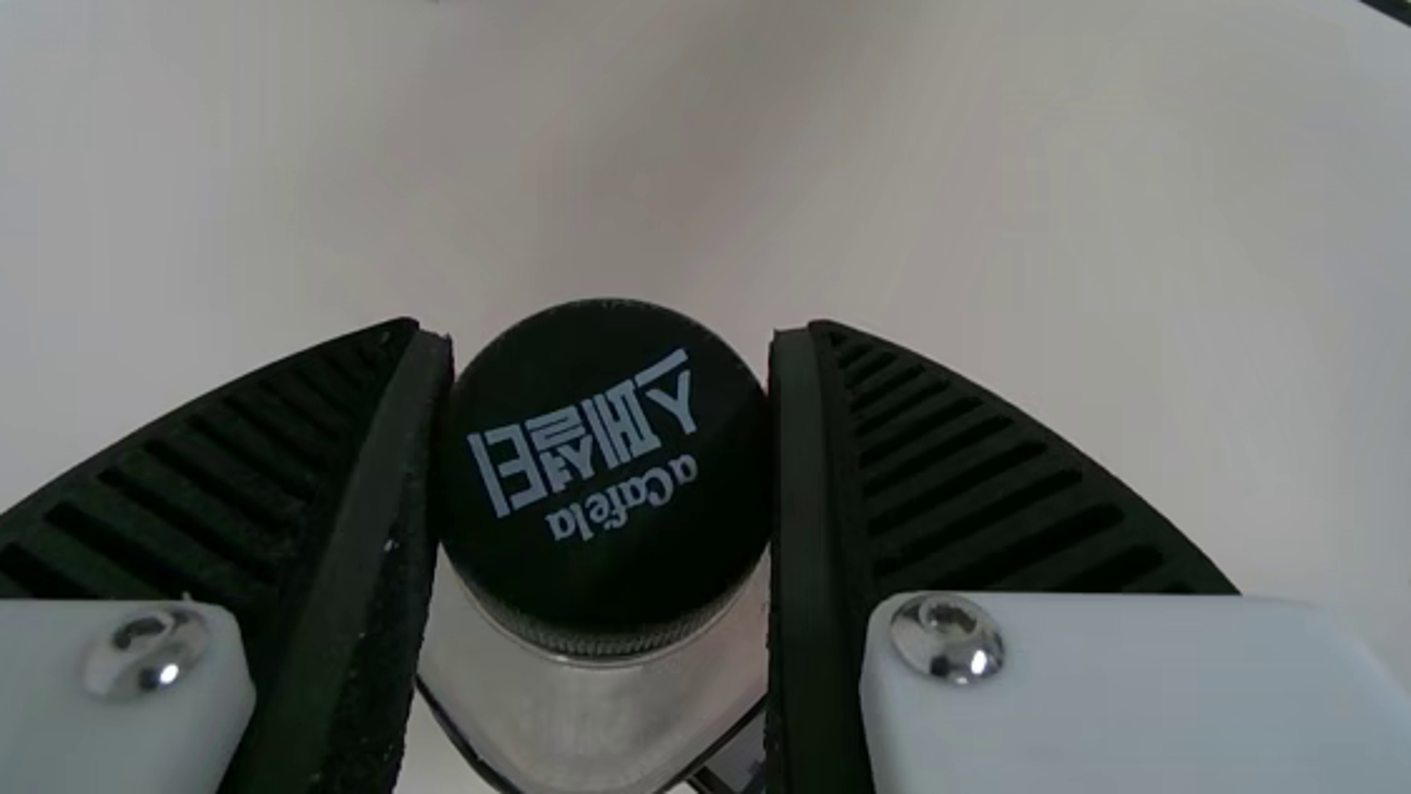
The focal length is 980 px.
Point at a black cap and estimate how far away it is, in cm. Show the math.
Location: (606, 440)
Edge pixels: (603, 300), (603, 636)
Size in pixels = 636 - 300 = 336 px
True size ~ 3.8 cm
Depth = focal length * true size / size in pixels = 980 * 3.8 / 336 = 11.1 cm
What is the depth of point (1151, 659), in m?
0.07
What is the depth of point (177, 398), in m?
0.33
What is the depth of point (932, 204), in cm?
39.0
